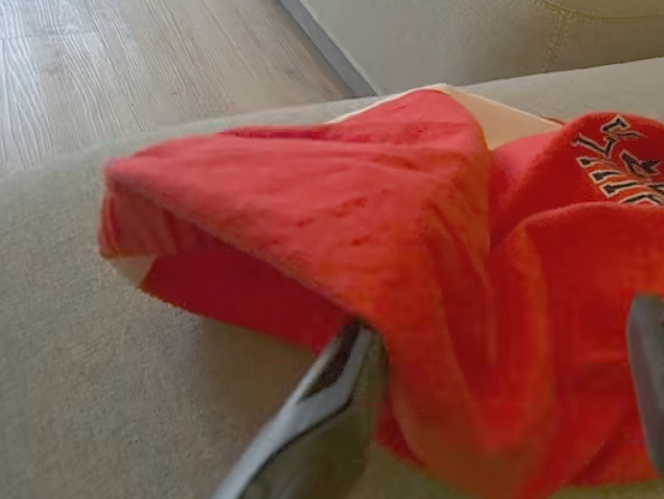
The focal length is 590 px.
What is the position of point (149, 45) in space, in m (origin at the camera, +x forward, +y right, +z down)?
(1.005, -0.271, -0.314)

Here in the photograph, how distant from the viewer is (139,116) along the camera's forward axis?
34.83 inches

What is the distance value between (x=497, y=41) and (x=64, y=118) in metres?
0.602

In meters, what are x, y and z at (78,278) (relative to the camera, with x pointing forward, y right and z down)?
(0.223, -0.079, 0.009)

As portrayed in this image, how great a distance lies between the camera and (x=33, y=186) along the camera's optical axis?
263mm

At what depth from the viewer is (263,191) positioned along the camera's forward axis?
0.136 meters

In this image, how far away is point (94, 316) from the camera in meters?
0.212

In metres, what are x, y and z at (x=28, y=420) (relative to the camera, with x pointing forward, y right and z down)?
(0.196, -0.082, 0.047)

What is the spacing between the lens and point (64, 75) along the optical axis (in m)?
0.943

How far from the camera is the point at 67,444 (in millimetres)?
187

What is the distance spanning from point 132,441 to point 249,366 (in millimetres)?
35

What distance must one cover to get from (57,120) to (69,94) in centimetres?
6.1

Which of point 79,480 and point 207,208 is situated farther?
point 79,480

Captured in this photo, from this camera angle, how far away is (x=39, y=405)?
0.198 metres

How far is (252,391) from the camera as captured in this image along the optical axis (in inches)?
7.44

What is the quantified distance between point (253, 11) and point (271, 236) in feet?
3.498

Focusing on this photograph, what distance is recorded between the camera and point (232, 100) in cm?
91.9

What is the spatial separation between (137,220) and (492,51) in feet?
1.427
